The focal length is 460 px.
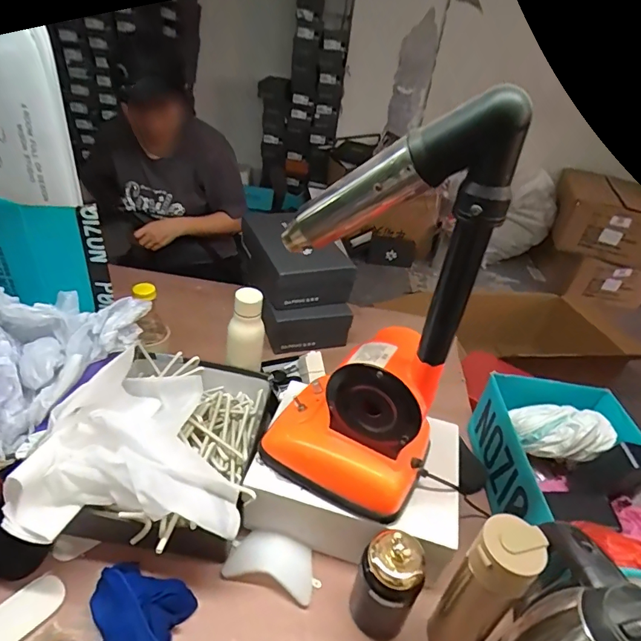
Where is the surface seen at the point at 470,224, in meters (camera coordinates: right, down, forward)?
(0.139, -0.090, 0.426)

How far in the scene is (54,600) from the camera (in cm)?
58.1

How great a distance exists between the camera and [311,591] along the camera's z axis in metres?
0.624

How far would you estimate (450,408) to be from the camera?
1.013m

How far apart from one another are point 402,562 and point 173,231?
1.056 meters

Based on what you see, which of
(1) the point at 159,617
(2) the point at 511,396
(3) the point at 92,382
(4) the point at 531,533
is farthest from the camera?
(2) the point at 511,396

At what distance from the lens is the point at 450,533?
0.640 metres

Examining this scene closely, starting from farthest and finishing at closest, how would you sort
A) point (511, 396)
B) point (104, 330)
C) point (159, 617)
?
1. point (511, 396)
2. point (104, 330)
3. point (159, 617)

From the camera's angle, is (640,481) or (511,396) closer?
(640,481)

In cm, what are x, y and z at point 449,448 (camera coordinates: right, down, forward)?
(20.2, 20.0, 71.7)

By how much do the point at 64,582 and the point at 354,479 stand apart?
0.404m

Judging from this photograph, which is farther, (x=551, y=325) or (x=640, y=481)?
(x=551, y=325)

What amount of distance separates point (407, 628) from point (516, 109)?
2.084 ft

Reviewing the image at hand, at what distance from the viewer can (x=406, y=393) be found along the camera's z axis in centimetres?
55.8

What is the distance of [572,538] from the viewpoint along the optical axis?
0.510m

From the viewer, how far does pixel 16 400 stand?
613 mm

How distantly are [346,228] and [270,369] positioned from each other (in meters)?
0.488

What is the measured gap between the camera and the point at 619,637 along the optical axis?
0.424m

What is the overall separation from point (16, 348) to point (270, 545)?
46.6cm

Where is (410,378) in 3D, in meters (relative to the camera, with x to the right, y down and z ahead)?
(0.110, 0.070, 0.558)

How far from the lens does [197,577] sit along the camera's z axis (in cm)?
62.5

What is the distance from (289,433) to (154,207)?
969 mm

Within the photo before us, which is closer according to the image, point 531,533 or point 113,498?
point 531,533
